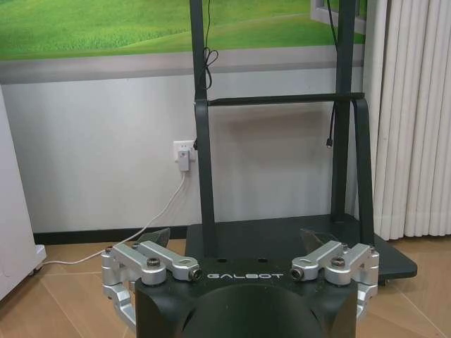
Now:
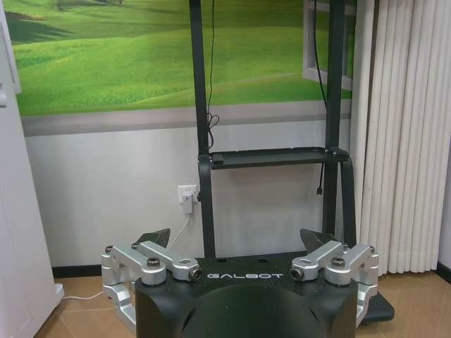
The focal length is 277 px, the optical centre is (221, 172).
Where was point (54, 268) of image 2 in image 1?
[36, 234]
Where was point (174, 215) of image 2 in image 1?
[168, 176]
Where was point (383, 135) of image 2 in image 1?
[401, 77]
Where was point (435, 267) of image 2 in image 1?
out of view
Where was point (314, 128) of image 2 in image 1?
[323, 77]
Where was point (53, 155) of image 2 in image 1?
[36, 106]
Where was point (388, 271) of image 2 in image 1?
[405, 234]
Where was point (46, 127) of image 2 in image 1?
[28, 74]
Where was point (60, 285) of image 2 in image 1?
[42, 246]
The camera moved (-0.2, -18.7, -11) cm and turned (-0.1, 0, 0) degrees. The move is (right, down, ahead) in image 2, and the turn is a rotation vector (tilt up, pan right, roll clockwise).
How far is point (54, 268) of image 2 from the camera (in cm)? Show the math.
In image 1: (36, 234)
Lens distortion: small
Without the rotation = (36, 234) rotated by (0.1, 0, 0) degrees = (36, 233)
Parallax in y = 233 - 268 = -35 px
Pixels from centre = 233 - 172 = 61 px
Depth = (focal length × move down - pixels from centre × move ahead) / parallax = (277 × (-18.7) - 61 × (-11)) / (-35) = (-5179.9 - (-671)) / (-35) = -4508.9 / (-35) = 128.8 cm
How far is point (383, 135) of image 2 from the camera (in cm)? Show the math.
In image 1: (401, 77)
Lens distortion: small
Without the rotation = (401, 77) rotated by (0.1, 0, 0) degrees = (401, 76)
Parallax in y = 76 - 135 = -59 px
Pixels from centre = 76 - 172 = -96 px
Depth = (focal length × move down - pixels from centre × move ahead) / parallax = (277 × (-18.7) - (-96) × (-11)) / (-59) = (-5179.9 - 1056) / (-59) = -6235.9 / (-59) = 105.7 cm
